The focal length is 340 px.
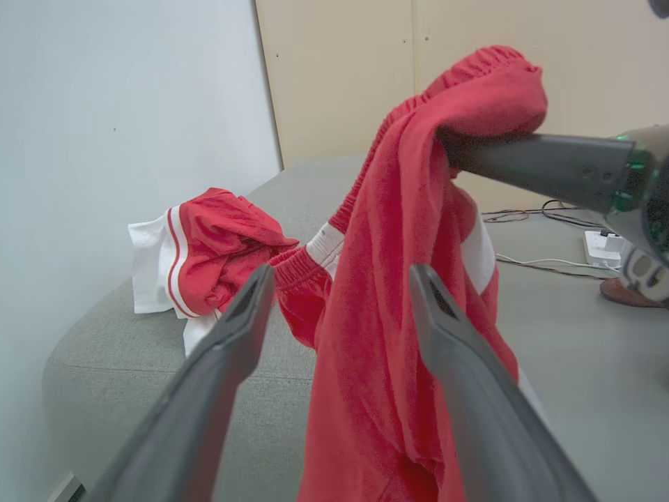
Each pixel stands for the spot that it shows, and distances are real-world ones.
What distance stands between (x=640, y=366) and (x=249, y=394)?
2.466 feet

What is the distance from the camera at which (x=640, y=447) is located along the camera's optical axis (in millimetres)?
518

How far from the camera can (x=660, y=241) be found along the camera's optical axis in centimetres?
11.6

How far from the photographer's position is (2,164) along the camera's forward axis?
17.41 inches

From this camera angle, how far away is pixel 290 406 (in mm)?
330

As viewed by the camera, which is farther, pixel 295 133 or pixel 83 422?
pixel 295 133

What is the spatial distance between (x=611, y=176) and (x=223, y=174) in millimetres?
989

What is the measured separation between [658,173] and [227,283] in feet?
1.170

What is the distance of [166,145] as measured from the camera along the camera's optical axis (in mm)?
764

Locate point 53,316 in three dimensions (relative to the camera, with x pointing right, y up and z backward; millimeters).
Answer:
(-435, -101, -521)

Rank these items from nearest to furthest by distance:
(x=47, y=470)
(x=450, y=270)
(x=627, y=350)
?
(x=450, y=270)
(x=47, y=470)
(x=627, y=350)

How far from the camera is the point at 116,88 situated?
24.49 inches

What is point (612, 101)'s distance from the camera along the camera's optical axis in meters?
1.114

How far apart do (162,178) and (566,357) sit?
0.945 metres

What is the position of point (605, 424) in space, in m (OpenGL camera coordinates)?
(0.455, -0.291, -0.562)

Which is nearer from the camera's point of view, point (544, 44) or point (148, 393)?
point (148, 393)

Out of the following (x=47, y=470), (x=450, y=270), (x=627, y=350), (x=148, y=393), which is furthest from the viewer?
(x=627, y=350)

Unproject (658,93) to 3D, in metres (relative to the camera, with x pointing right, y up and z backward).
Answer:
(1.082, 0.525, -1.078)

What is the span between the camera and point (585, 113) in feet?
3.761

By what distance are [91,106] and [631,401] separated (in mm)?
1076

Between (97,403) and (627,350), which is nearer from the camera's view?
(97,403)

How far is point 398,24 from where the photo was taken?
1.105m

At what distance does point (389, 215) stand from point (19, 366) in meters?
0.596
